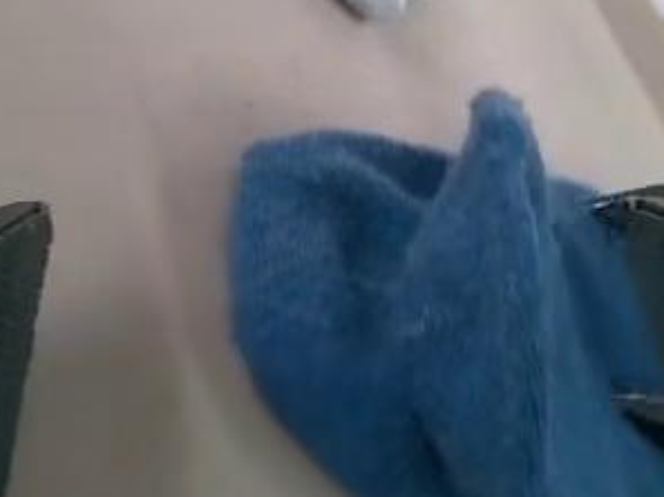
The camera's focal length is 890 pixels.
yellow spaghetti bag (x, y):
Not visible.
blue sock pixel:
(432,332)
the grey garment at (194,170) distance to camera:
Not visible.
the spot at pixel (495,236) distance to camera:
13.1 cm.
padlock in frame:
False.
